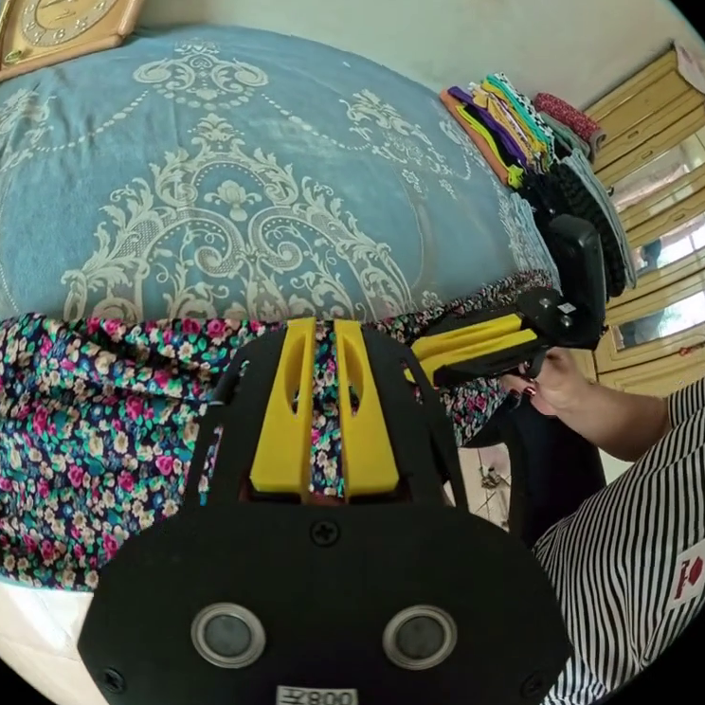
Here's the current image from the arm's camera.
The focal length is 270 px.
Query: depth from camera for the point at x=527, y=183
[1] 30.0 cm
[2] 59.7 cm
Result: [2]
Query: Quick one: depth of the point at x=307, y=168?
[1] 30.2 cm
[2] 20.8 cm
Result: [1]
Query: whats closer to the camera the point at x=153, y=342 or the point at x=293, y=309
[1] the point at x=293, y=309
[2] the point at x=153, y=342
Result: [2]
